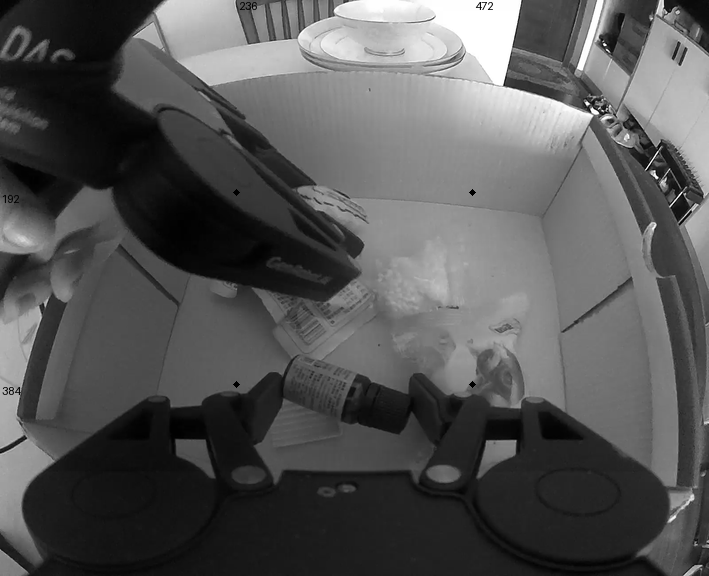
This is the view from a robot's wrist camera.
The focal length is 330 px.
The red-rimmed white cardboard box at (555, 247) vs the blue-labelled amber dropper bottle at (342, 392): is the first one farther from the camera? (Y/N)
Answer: Y.
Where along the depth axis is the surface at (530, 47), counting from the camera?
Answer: Roughly 166.5 cm.
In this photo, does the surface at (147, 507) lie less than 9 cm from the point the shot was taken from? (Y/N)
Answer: Y.
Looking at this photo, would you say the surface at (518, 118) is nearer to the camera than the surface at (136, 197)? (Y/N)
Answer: N.
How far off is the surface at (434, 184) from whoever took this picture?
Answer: Roughly 21.4 cm.
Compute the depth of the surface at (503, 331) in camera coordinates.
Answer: Roughly 14.9 cm.
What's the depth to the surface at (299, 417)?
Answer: Roughly 17.0 cm.
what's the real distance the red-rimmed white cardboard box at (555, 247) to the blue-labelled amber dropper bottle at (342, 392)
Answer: Roughly 18.5 cm.
